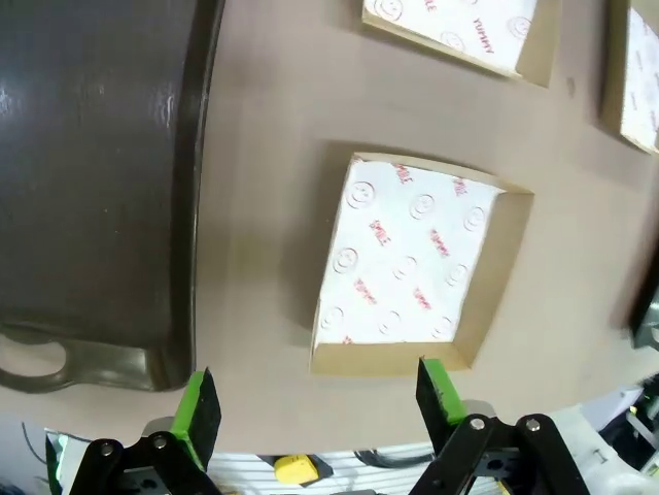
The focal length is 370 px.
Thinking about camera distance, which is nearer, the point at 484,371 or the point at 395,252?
the point at 395,252

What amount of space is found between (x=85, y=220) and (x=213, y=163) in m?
0.087

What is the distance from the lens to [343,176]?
0.219m

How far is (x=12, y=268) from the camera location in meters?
0.188

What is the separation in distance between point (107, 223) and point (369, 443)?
0.291m

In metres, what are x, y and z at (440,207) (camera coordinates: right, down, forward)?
(0.074, -0.030, 0.241)

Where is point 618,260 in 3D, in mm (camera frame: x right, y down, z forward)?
(307, 9, 312)

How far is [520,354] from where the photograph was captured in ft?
1.058

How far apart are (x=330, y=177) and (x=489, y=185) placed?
109 mm

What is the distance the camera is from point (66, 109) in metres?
0.164

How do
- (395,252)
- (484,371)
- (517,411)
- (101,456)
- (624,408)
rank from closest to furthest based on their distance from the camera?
1. (101,456)
2. (395,252)
3. (484,371)
4. (517,411)
5. (624,408)

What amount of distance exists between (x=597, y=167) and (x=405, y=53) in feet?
0.669

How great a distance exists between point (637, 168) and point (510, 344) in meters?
0.222

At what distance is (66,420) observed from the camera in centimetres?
24.3

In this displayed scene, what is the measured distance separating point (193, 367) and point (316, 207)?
0.125 meters

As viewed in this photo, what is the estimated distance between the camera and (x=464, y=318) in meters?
0.276

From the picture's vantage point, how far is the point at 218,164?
20.1 cm

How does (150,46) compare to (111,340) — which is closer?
(150,46)

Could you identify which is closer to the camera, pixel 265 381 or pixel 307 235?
pixel 307 235

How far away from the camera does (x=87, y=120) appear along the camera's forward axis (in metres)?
0.169

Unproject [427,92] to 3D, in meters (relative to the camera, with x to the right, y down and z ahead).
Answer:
(0.061, -0.098, 0.209)

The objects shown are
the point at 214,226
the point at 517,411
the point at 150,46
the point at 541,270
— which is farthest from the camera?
the point at 517,411

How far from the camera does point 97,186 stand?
0.185 metres
